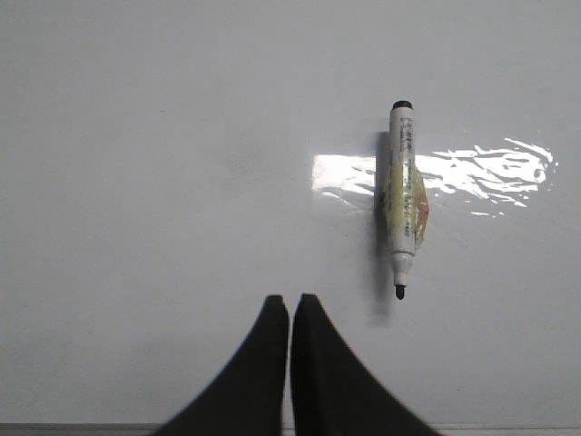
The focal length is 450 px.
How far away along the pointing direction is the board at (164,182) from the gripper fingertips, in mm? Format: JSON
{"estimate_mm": 178}
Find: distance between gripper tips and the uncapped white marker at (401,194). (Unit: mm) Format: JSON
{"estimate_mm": 163}
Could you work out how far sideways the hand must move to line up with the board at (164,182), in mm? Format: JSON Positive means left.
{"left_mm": 78}
